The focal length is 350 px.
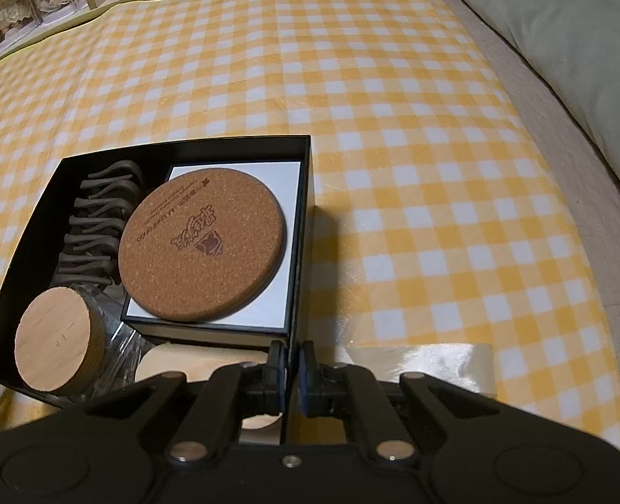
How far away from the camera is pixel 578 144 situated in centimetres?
29.6

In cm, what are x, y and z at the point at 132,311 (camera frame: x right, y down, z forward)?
(-9.6, 3.2, 17.3)

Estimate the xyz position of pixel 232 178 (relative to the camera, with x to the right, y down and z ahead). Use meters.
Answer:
(-0.046, -0.044, 0.203)

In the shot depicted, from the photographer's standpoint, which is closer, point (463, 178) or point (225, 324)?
point (225, 324)

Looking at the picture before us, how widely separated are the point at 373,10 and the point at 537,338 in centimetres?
44.3

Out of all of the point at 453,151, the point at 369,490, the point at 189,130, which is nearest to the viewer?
the point at 369,490

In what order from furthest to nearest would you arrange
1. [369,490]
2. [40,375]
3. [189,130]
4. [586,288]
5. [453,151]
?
1. [189,130]
2. [453,151]
3. [586,288]
4. [40,375]
5. [369,490]

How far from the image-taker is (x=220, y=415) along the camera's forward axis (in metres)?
0.06

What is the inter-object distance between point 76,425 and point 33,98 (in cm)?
54.3

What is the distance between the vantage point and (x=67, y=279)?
0.630ft

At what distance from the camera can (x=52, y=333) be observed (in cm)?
16.5

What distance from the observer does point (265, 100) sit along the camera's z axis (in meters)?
0.32

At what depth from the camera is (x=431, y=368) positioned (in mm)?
194

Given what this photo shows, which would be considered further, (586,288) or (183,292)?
(586,288)

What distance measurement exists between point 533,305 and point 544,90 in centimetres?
29.9

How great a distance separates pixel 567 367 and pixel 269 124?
31.1cm

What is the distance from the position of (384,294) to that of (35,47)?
0.75 metres

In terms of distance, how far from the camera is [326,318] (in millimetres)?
219

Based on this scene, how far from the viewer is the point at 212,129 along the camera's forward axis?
306 mm

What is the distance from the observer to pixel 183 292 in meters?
0.17

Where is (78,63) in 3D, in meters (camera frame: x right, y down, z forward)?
(-0.340, -0.285, 0.385)

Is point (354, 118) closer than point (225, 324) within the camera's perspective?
No

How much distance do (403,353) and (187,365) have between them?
126mm
